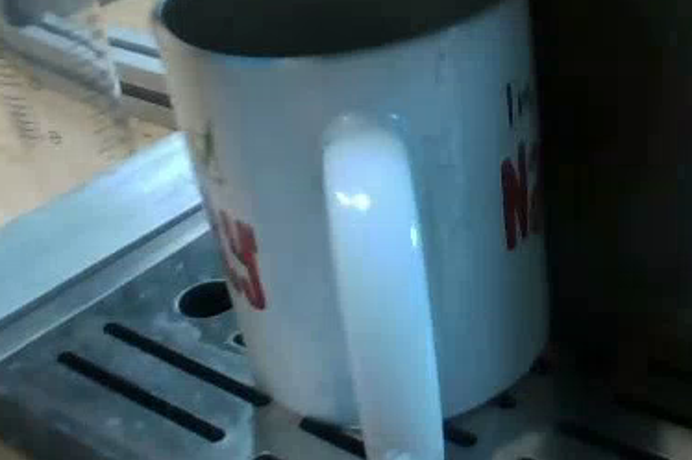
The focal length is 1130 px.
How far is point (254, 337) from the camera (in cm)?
27.3
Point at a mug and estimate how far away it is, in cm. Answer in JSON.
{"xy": [352, 80], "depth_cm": 21.4}
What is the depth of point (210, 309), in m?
0.33
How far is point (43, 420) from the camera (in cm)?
29.1
